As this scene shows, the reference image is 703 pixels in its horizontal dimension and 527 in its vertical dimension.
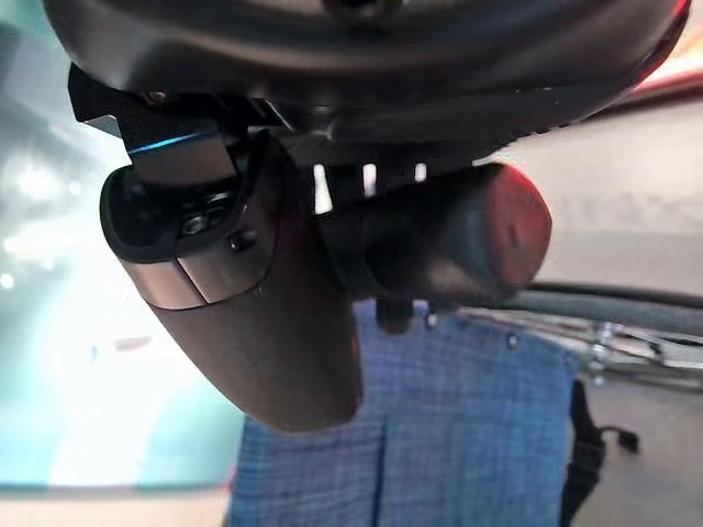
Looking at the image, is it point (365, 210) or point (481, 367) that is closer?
point (365, 210)

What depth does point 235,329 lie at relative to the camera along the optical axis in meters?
0.062

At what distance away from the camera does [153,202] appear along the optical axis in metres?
0.058

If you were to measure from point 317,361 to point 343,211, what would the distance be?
36 mm

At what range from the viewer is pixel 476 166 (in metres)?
0.067

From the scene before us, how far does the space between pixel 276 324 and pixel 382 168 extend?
0.052 m

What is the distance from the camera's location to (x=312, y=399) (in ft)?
0.258

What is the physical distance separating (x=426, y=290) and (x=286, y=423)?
49mm

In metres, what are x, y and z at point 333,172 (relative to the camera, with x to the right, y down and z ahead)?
(-0.006, -0.033, 0.109)

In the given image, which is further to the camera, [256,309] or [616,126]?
[616,126]

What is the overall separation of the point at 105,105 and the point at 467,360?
1.023 feet

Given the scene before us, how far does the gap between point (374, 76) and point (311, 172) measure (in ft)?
0.134

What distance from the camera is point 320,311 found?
70 millimetres

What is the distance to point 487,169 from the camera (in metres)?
0.066

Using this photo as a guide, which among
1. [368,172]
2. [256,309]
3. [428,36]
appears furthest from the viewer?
[368,172]

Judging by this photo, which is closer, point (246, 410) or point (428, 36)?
point (428, 36)

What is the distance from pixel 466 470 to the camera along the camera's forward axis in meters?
0.281

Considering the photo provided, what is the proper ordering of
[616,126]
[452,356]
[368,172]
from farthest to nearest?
[616,126]
[452,356]
[368,172]

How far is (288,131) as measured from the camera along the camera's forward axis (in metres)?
0.065

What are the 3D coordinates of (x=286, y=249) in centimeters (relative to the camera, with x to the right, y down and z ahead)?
(-1.2, -0.4, 6.1)

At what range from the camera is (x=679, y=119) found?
63.5 centimetres

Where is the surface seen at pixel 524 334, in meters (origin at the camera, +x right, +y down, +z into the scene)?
(0.194, 0.068, 0.372)
